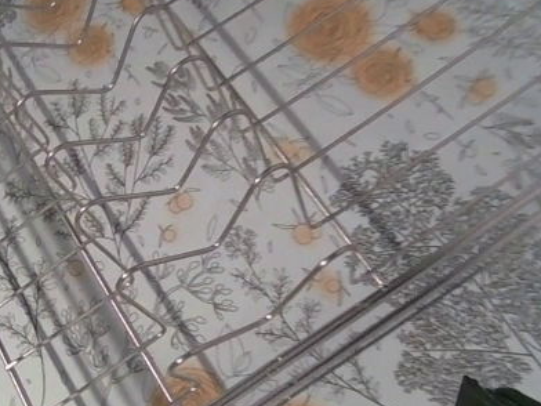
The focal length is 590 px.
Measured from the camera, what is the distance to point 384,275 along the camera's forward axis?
0.995 feet

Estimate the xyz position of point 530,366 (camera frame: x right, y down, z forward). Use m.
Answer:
(0.116, 0.075, 0.288)

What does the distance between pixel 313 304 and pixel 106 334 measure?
0.355 feet

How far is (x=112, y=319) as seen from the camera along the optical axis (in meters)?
0.304

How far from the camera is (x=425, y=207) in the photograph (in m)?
0.312

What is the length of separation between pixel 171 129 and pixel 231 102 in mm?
37

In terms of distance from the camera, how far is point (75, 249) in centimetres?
31.2

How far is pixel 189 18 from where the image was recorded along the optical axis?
1.162ft

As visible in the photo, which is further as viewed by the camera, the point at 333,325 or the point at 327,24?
the point at 327,24

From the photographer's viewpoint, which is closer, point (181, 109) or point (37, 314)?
point (37, 314)

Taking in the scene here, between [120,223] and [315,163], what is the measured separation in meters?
0.110

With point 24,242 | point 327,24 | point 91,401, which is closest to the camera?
point 91,401

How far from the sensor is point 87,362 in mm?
298

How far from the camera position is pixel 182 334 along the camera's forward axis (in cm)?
30.0

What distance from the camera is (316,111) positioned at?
0.331 metres

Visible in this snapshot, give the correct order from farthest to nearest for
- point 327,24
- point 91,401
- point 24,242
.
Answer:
point 327,24 → point 24,242 → point 91,401

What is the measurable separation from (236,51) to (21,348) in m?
0.205

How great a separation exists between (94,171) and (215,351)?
4.81 inches

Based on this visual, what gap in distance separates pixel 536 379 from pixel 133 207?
21.3 centimetres

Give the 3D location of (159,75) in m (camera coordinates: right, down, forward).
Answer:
(-0.066, -0.075, 0.344)

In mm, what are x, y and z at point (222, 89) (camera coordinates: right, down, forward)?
(-28, -65, 339)

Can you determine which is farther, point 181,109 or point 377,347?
point 181,109

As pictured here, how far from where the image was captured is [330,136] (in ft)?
1.072
